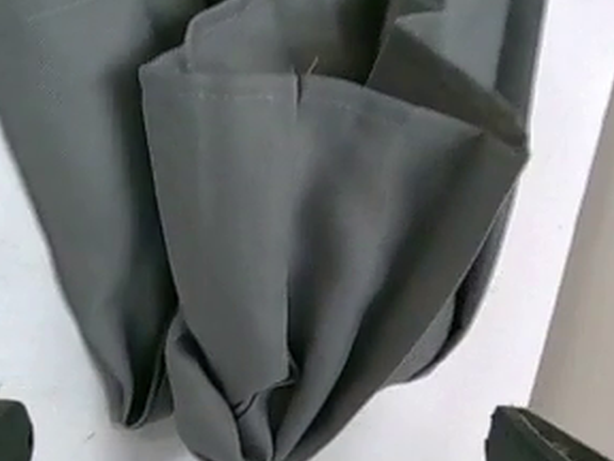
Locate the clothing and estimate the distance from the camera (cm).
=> (301, 216), 28 cm
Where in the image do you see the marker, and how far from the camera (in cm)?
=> The camera can't see the marker from here.
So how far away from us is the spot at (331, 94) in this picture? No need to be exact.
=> The camera sees the spot at (331, 94) at a depth of 27 cm.
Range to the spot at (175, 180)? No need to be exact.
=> The distance from the camera to the spot at (175, 180) is 27 cm.
